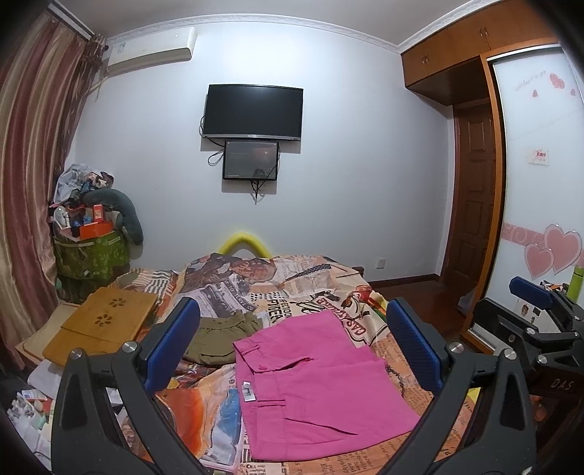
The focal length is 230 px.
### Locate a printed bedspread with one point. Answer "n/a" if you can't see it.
(292,285)

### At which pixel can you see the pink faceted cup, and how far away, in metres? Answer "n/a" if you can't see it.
n/a

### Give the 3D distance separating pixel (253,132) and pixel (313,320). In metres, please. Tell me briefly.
I'd say 1.37 meters.

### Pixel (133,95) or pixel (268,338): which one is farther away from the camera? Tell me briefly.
I'd go with pixel (133,95).

